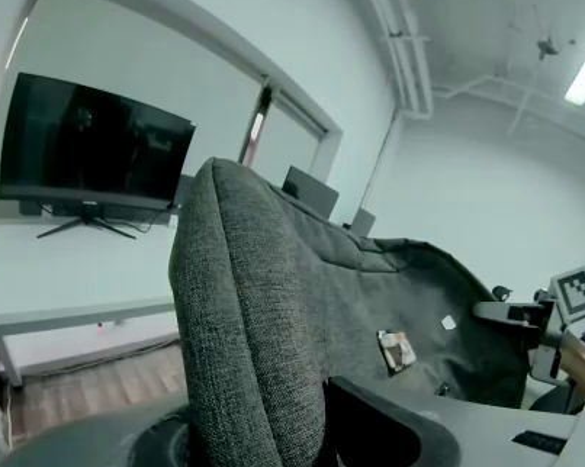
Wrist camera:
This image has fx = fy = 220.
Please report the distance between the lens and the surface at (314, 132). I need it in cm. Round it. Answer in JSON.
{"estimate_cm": 191}

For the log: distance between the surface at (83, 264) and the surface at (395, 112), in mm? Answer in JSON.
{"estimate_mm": 3318}

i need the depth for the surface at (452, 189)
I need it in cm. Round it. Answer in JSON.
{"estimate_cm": 237}

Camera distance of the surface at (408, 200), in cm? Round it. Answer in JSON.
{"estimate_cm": 268}

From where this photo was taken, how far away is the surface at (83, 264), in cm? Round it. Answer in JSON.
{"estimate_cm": 45}

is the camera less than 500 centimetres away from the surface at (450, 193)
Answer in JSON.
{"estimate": true}

